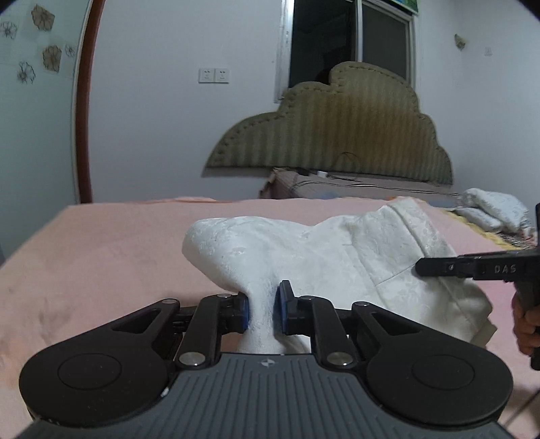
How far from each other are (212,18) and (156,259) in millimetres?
1459

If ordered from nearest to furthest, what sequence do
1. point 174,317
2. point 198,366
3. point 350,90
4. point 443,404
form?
point 443,404 < point 198,366 < point 174,317 < point 350,90

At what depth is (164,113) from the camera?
1.220m

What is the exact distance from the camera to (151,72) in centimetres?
111.1

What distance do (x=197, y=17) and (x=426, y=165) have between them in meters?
1.963

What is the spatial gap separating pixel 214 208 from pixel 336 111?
1194 millimetres

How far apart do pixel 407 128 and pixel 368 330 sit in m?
1.967

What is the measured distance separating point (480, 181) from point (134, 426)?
249.5 cm

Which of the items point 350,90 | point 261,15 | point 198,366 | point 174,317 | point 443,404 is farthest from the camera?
point 350,90

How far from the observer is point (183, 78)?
117.6cm

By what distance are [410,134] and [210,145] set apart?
144.2cm

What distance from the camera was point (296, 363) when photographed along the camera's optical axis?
6.0 centimetres

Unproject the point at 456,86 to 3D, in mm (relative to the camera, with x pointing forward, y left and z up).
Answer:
(1497, -1701, 1257)

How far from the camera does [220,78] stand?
48.37 inches

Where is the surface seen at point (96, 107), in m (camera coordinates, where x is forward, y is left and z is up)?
(1.085, 0.973, 0.690)

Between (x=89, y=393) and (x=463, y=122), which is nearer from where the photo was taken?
(x=89, y=393)

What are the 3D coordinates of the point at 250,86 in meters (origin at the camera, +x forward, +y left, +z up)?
(1.287, 0.089, 0.806)

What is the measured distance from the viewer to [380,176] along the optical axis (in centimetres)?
165.0

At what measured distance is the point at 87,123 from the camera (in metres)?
1.089

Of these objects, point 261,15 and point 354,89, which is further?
point 354,89

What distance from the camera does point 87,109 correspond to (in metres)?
1.060

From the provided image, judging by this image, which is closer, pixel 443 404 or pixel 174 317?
pixel 443 404

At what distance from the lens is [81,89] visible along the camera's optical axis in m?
0.973
